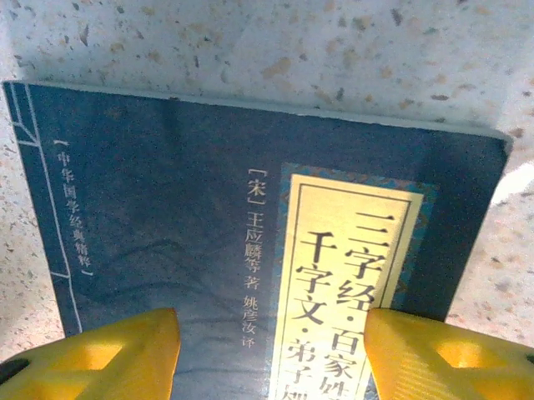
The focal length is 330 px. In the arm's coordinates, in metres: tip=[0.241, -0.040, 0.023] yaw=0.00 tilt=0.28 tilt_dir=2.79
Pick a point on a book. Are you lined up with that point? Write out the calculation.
Book: pixel (271, 221)
Spot straight below the gripper: (277, 312)
Offset right in the picture ≈ -0.001 m
Offset up in the picture ≈ 0.031 m
Picture right, in the arm's axes = (cos(yaw), sin(yaw)) = (cos(0.00), sin(0.00)) = (1.000, 0.000)
Picture up, in the arm's axes = (-sin(yaw), cos(yaw)) = (0.000, 1.000)
Move = offset right × picture right + offset up × picture up = -0.001 × (1.000, 0.000) + 0.031 × (0.000, 1.000) = (-0.001, 0.031) m
Target = tip + move = (0.241, -0.040) + (-0.001, 0.031) = (0.240, -0.009) m
Distance to move = √((-0.001)² + 0.031²) = 0.031 m
Lined up (within 0.02 m)? 0.031 ≥ 0.02, so no
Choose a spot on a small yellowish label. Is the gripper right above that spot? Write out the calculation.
Small yellowish label: pixel (349, 231)
Spot straight below the gripper: (277, 312)
Offset right in the picture ≈ 0.019 m
Offset up in the picture ≈ 0.030 m
Picture right, in the arm's axes = (cos(yaw), sin(yaw)) = (cos(0.00), sin(0.00)) = (1.000, 0.000)
Picture up, in the arm's axes = (-sin(yaw), cos(yaw)) = (0.000, 1.000)
Move = offset right × picture right + offset up × picture up = 0.019 × (1.000, 0.000) + 0.030 × (0.000, 1.000) = (0.019, 0.030) m
Target = tip + move = (0.241, -0.040) + (0.019, 0.030) = (0.260, -0.010) m
Distance to move = √(0.019² + 0.030²) = 0.036 m
Lined up (within 0.02 m)? 0.036 ≥ 0.02, so no
